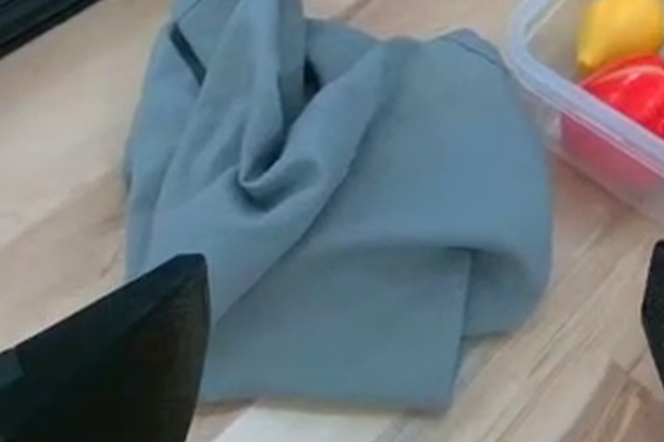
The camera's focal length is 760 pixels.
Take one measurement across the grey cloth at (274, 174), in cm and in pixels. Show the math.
True span ≈ 18.5 cm
Edge pixels: (124, 169), (547, 184)
Apparent span = sqrt((547 - 124)^2 + (184 - 169)^2) = 423 px
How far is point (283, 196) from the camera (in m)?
0.28
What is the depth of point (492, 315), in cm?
31.8
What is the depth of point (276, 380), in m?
0.30
